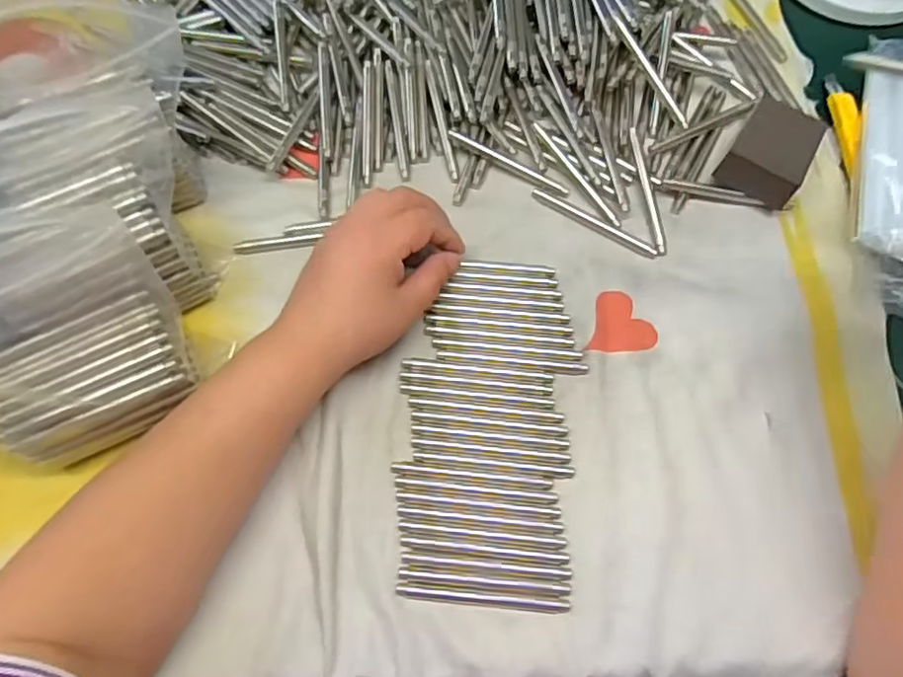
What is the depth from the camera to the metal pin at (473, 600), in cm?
33.1
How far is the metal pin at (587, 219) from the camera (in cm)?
41.8
